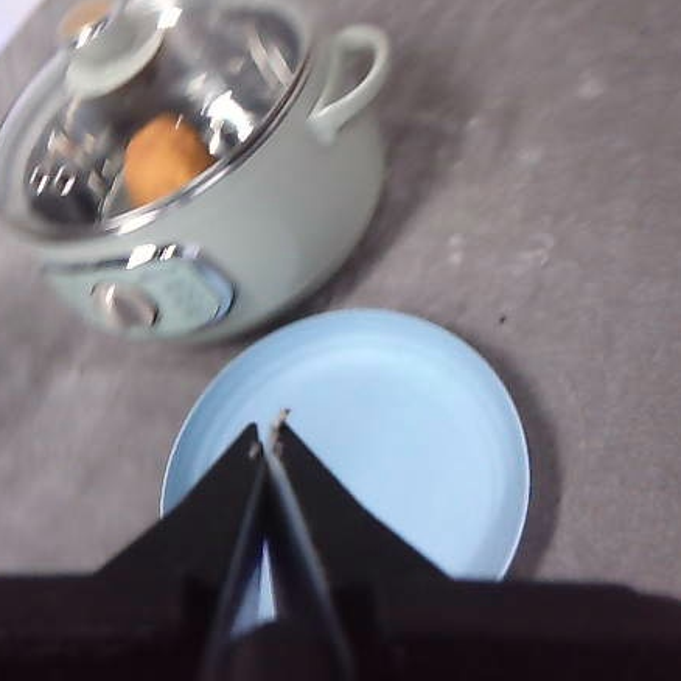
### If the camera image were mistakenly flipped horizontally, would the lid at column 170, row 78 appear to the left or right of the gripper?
Right

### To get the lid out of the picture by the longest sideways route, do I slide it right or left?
Right

